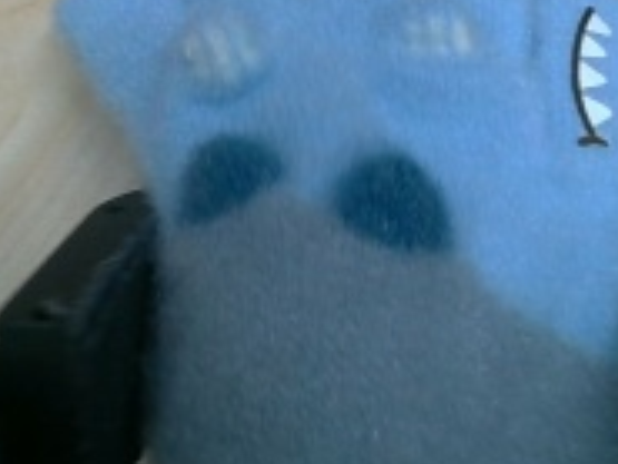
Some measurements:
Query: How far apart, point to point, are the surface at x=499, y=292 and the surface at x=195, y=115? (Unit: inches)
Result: 1.6 in
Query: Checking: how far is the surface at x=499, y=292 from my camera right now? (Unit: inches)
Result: 3.0 in
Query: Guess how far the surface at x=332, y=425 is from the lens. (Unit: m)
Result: 0.069 m
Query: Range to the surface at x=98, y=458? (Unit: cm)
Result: 7.1 cm
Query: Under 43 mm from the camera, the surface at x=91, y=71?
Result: no
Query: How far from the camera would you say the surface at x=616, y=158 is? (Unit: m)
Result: 0.085 m
